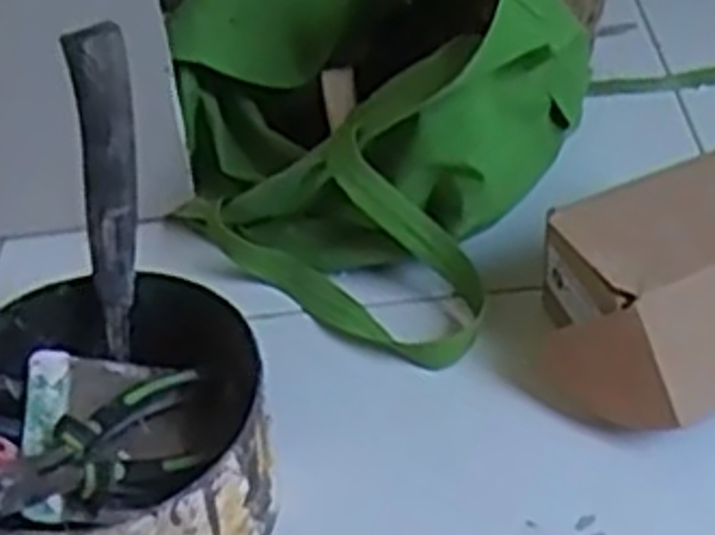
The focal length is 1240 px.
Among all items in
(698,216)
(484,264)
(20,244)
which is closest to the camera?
(698,216)

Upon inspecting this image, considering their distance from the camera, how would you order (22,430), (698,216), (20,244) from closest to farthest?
(22,430), (698,216), (20,244)

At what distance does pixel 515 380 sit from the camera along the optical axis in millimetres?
734

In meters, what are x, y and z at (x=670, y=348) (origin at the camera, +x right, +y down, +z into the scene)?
(0.171, 0.044, 0.665)

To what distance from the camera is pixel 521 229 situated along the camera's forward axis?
2.644 feet

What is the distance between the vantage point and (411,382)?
0.734 metres

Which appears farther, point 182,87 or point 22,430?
point 182,87

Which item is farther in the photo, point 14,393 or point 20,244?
point 20,244

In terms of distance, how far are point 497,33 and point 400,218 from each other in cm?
13.9

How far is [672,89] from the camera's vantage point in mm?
955

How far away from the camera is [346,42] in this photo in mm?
848

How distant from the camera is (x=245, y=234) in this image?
0.821m

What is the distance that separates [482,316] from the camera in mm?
757

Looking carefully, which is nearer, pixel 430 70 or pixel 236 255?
pixel 430 70

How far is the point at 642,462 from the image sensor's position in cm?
68.6

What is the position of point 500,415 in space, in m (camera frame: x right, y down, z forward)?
(0.083, 0.086, 0.716)

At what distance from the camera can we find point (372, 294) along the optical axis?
0.799m

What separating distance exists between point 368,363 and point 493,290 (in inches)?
3.67

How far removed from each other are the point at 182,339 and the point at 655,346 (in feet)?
0.860

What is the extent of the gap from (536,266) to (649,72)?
0.884 feet

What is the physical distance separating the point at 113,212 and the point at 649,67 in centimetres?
49.1

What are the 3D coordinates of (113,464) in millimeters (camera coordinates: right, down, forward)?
(-119, 97, 617)

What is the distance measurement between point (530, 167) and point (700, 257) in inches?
5.52
